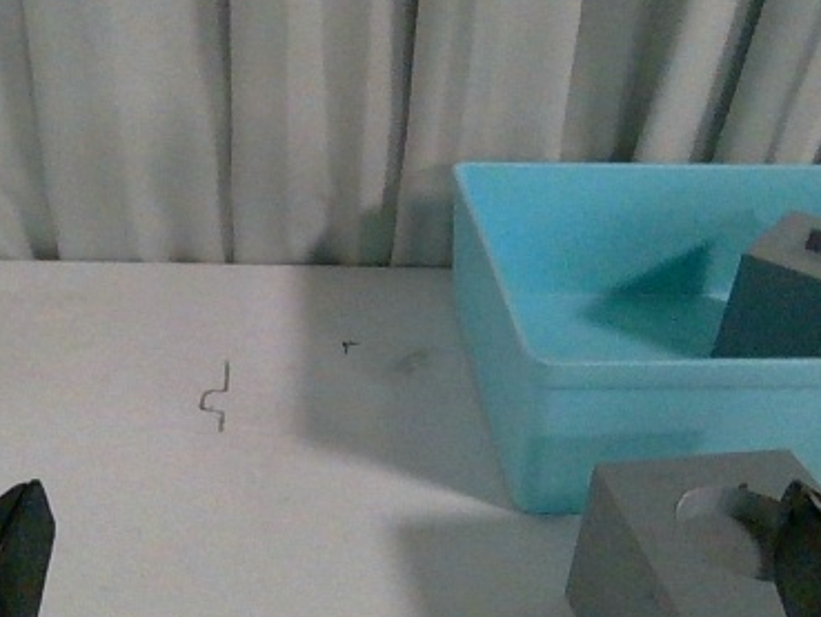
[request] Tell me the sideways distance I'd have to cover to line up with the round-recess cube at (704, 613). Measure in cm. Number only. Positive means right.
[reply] 12.7
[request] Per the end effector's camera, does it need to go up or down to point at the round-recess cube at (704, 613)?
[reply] down
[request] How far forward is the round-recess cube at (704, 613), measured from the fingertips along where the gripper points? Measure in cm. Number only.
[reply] 13.4
